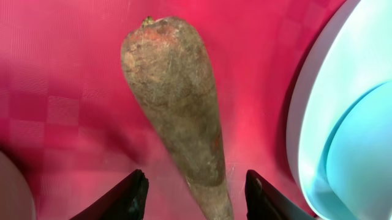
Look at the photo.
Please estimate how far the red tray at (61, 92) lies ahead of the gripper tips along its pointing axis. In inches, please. approximately 0.4 inches
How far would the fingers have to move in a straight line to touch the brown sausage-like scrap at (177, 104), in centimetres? approximately 3.9 centimetres
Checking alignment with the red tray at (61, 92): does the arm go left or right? left
